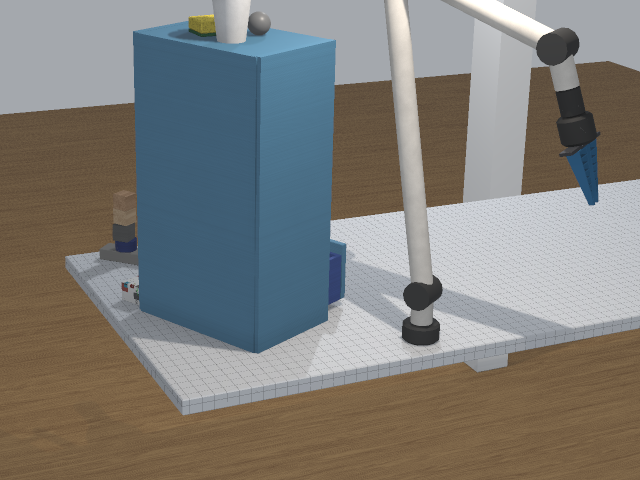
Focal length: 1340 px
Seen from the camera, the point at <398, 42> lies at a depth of 2.33 meters.
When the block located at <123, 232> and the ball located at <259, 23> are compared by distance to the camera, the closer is the ball.
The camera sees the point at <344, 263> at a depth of 2.62 meters.
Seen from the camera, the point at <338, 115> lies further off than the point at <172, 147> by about 4.72 meters.
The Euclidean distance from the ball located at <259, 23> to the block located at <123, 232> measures 0.64 meters.
